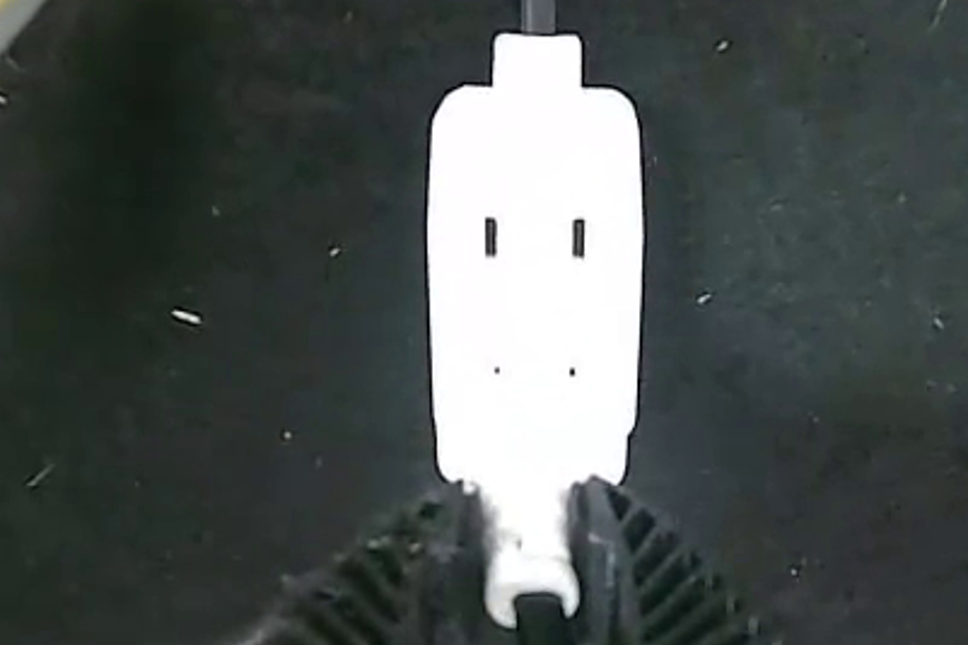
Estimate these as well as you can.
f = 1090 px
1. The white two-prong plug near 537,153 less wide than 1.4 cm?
No.
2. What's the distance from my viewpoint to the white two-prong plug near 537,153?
The white two-prong plug near 537,153 sits 14.6 cm from the camera.
